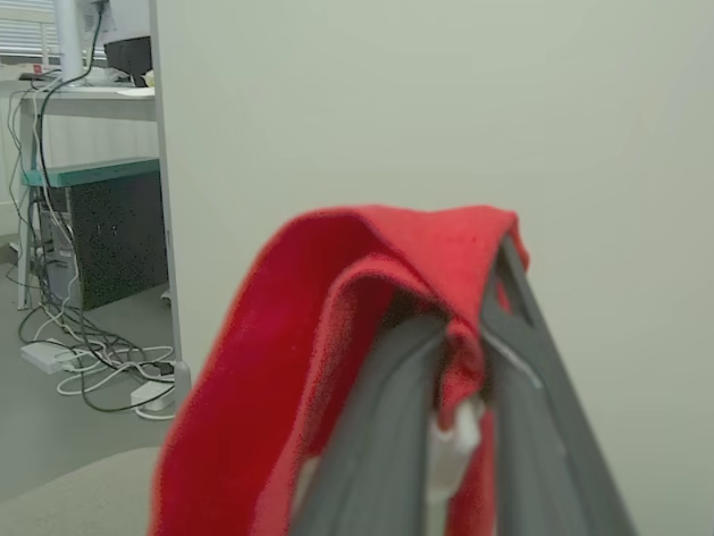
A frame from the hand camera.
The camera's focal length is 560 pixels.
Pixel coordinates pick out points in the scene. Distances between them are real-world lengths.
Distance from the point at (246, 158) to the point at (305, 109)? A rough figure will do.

6in

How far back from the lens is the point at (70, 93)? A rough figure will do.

53in

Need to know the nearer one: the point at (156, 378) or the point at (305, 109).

the point at (305, 109)

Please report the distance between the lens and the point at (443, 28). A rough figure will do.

25in

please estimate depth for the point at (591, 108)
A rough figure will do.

21in

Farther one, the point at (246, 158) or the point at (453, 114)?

the point at (246, 158)

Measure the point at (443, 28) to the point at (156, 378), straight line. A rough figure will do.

53in

